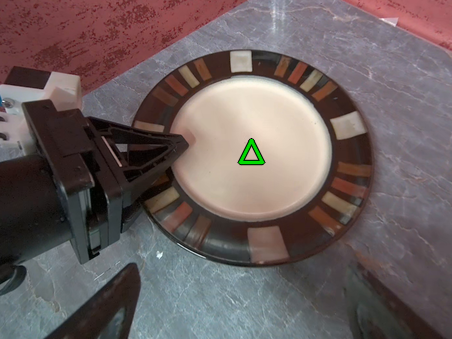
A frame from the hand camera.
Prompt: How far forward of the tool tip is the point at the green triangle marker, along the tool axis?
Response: Roughly 14.0 cm

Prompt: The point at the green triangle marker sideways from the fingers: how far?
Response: 1.6 cm right

